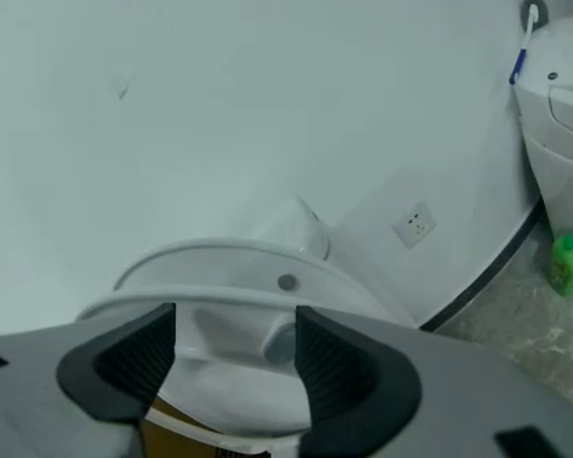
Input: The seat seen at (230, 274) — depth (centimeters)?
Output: Looks like 16.0 centimeters.
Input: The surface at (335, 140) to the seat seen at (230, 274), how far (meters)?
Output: Estimated: 0.292 meters.
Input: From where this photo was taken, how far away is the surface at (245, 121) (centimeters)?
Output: The camera is 30.7 centimeters from the surface at (245, 121).
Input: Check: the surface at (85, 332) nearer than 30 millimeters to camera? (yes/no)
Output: no
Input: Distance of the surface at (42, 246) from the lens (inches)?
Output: Close to 13.6 inches.
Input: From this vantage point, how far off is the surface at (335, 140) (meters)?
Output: The camera is 0.344 meters from the surface at (335, 140).
